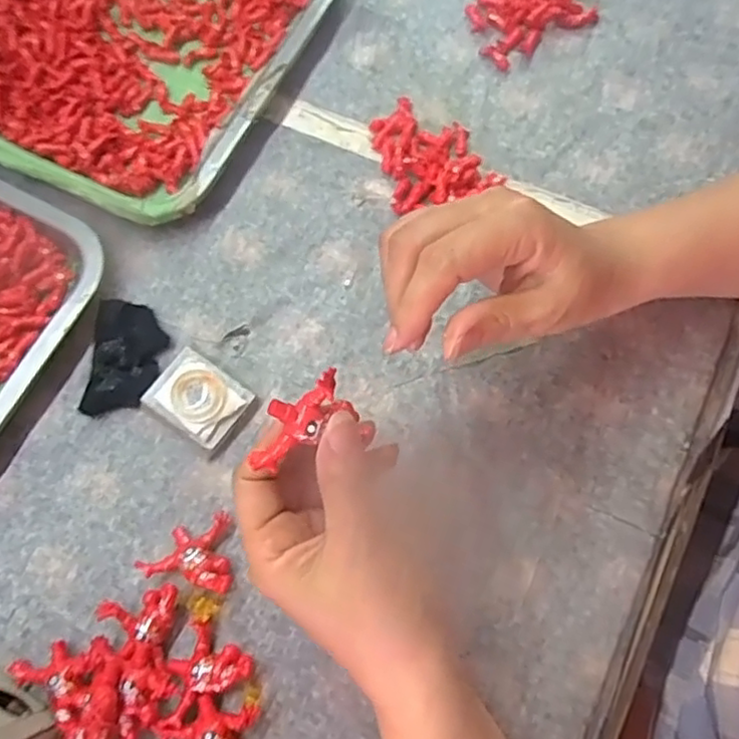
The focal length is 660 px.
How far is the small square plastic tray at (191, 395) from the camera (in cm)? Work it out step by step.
Opposite edges: (161, 372), (235, 426)
Physical size ~ 4.9 cm
Size in the image = sqrt((235 - 161)**2 + (426 - 372)**2) = 92 px
Depth = focal length * physical size / size in the image = 660 * 4.9 / 92 = 35.2 cm
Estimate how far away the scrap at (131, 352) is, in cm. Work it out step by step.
Opposite edges: (122, 300), (99, 417)
Physical size ~ 6.7 cm
Size in the image = sqrt((122 - 99)**2 + (417 - 300)**2) = 119 px
Depth = focal length * physical size / size in the image = 660 * 6.7 / 119 = 37.2 cm
